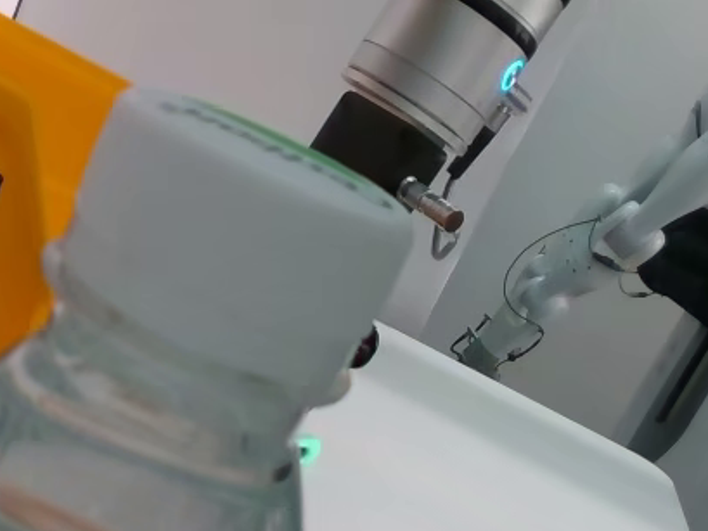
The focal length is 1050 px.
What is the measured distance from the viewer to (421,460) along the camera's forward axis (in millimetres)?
563

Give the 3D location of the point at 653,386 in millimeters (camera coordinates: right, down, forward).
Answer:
(575, 235, 2070)

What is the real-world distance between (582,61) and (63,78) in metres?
2.044

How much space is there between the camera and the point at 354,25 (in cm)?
80.5

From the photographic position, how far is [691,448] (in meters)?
1.973

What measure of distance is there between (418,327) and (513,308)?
3.699 feet

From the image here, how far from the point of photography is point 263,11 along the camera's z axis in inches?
31.86

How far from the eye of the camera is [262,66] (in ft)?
2.682

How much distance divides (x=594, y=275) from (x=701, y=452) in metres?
0.404

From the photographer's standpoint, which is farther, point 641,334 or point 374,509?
point 641,334

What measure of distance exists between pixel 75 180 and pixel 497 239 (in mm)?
2050

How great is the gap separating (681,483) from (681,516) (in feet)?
4.526

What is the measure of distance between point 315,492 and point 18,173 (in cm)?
19.6

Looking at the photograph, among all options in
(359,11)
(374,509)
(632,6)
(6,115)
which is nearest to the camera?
(6,115)

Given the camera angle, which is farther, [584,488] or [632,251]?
[632,251]

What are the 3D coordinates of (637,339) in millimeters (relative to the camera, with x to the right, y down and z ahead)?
(635, 169, 2411)

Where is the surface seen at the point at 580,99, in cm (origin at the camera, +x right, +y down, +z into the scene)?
(50.5, -37.1, 242.0)

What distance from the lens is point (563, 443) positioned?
70.9cm

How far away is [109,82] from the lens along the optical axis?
0.495 m

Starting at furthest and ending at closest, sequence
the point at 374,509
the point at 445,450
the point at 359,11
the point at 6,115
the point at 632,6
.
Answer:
the point at 632,6 → the point at 359,11 → the point at 445,450 → the point at 374,509 → the point at 6,115

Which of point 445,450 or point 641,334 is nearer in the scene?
point 445,450

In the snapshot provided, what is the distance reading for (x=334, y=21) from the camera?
0.806 metres

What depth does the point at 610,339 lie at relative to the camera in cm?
242.3
